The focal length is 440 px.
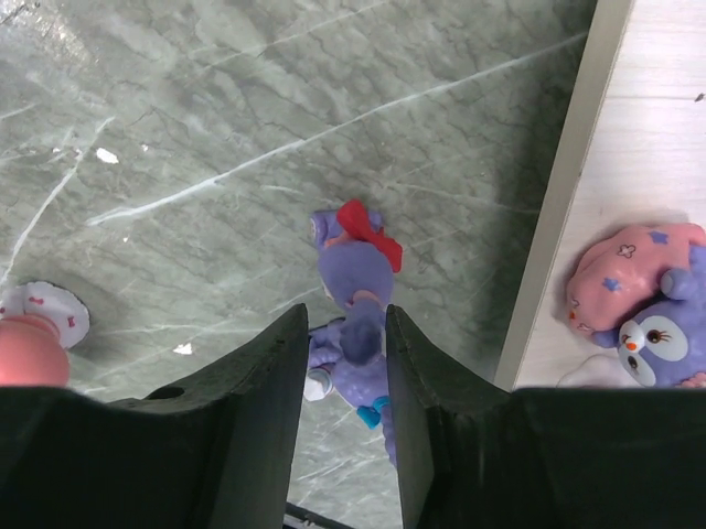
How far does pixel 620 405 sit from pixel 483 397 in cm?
4.0

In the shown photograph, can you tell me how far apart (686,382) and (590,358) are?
0.07 m

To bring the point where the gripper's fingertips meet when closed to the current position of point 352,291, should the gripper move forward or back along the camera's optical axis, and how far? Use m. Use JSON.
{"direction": "forward", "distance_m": 0.023}

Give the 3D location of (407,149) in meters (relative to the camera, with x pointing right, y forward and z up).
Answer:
(0.022, 0.204, 0.053)

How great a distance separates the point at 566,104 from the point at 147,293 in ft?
0.74

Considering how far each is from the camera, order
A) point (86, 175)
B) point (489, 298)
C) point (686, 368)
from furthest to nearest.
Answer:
point (489, 298), point (86, 175), point (686, 368)

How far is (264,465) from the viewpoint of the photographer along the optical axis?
0.09m

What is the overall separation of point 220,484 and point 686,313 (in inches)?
5.89

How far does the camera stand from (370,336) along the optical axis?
14.8 centimetres

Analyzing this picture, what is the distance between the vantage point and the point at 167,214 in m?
0.19

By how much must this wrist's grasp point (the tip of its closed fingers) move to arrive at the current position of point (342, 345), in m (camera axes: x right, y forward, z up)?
(-0.001, 0.000, -0.010)

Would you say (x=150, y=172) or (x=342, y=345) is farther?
(x=150, y=172)

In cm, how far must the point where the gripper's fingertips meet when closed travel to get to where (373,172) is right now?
8.4

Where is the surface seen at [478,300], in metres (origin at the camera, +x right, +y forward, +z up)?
(0.071, 0.264, -0.023)

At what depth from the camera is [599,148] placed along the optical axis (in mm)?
152

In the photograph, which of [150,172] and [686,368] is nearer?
[686,368]

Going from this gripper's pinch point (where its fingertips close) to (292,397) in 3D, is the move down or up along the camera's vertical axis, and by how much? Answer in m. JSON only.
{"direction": "down", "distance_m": 0.019}

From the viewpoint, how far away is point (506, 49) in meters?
0.19

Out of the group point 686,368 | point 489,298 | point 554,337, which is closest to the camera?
point 686,368

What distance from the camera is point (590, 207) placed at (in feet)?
0.54

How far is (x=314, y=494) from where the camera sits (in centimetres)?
32.8

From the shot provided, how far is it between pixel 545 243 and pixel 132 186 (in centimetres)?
17.4

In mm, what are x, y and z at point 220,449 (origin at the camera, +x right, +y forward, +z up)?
(-20, 62, -27)

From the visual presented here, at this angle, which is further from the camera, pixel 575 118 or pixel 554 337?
pixel 554 337

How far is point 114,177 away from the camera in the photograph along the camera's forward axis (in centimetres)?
18.0

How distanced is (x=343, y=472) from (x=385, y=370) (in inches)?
6.03

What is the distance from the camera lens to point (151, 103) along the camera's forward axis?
0.557ft
